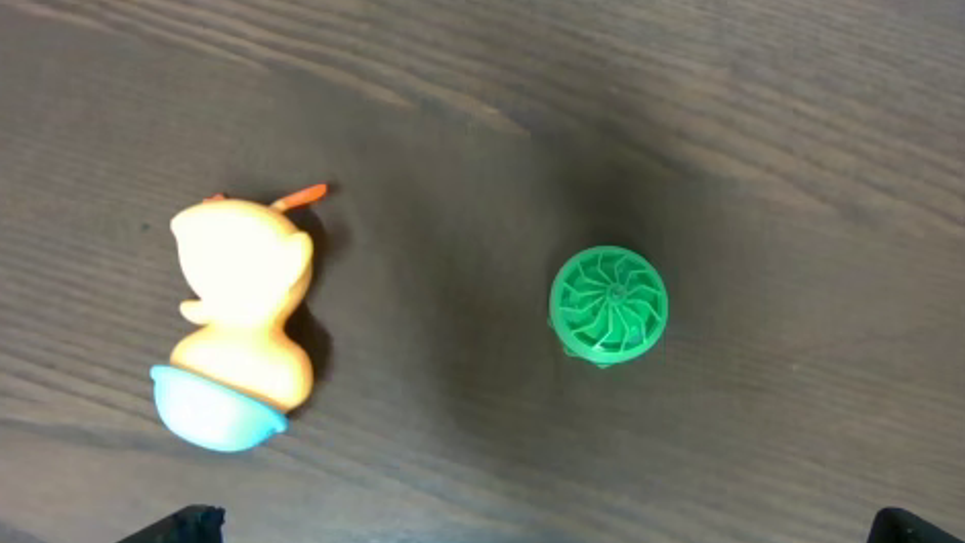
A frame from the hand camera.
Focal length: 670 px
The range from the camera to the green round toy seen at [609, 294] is 286 millimeters.
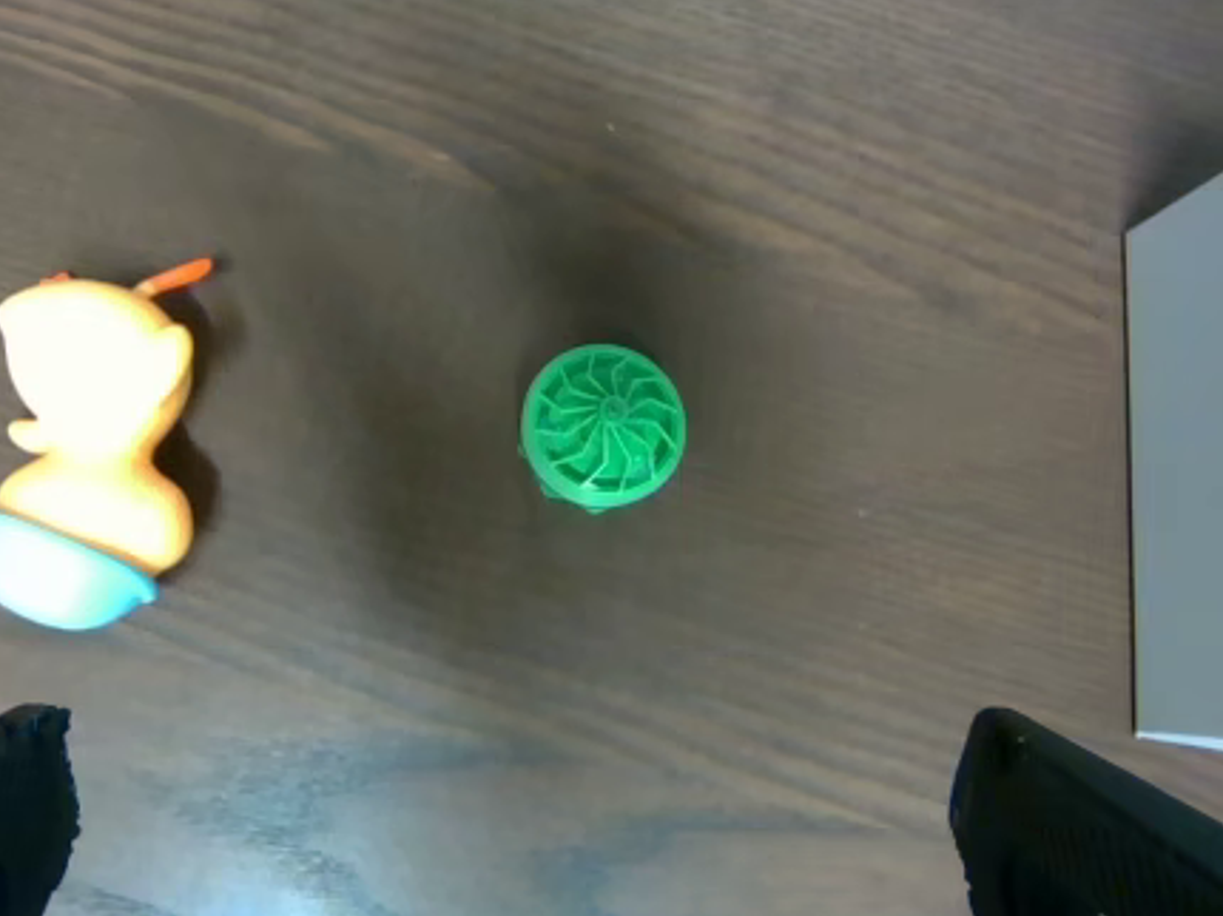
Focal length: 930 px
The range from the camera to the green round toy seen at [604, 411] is 286 millimeters.
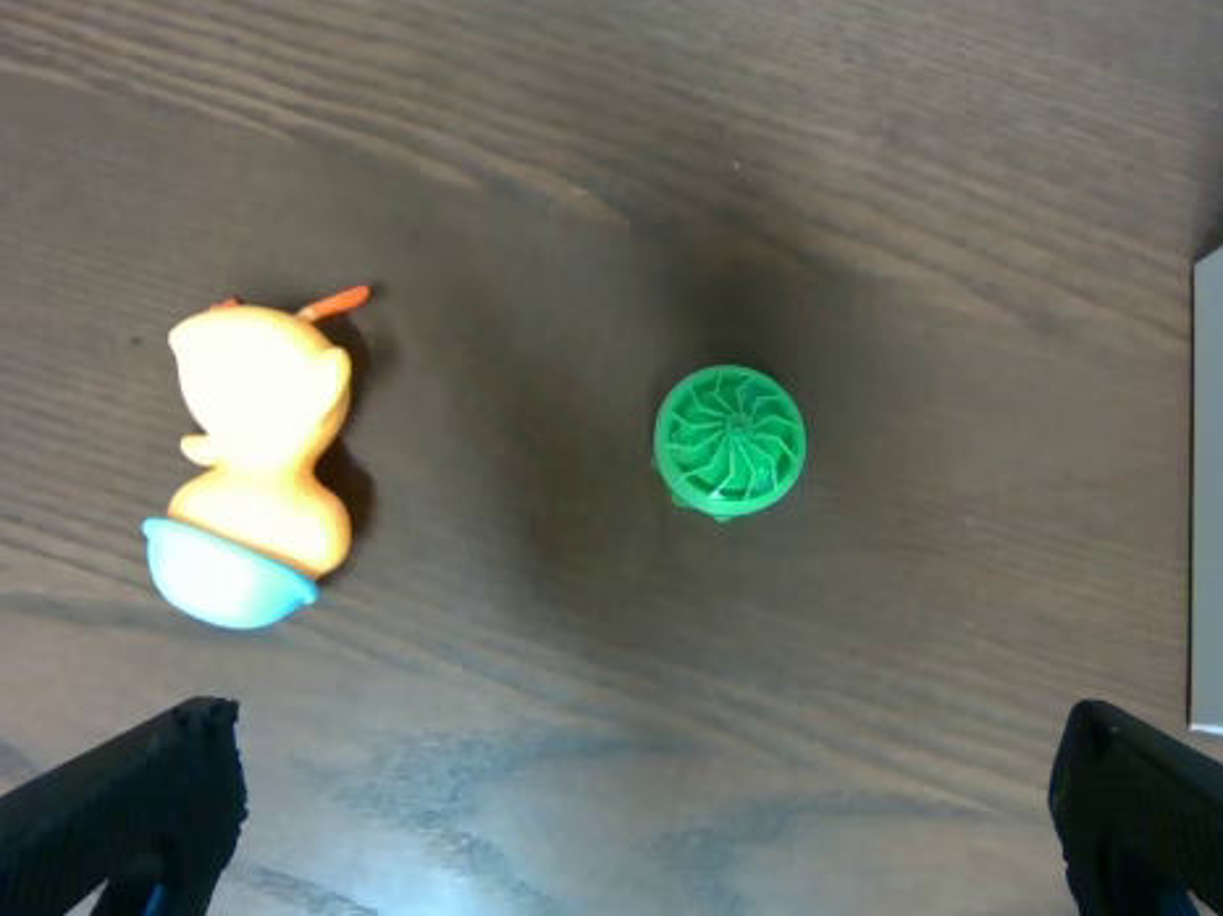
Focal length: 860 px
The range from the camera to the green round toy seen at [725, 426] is 286 millimeters.
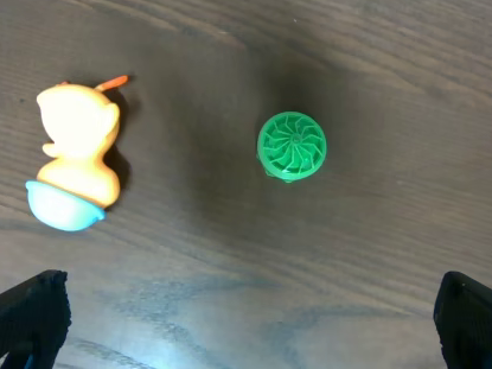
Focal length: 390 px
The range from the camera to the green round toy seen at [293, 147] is 283 millimeters.
